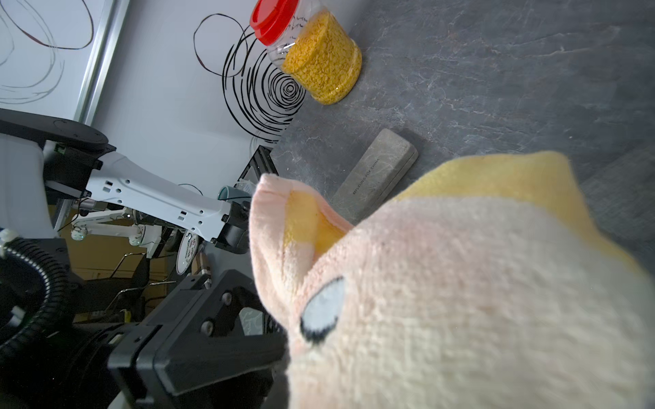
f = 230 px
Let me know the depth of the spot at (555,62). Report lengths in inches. 10.6 inches.
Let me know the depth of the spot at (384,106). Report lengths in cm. 42.8 centimeters.
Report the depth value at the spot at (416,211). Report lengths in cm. 6.1 centimeters.
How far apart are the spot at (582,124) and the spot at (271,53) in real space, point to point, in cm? 45.8 centimeters.
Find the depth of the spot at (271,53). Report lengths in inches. 17.0 inches.
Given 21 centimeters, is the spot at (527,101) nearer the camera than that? No.
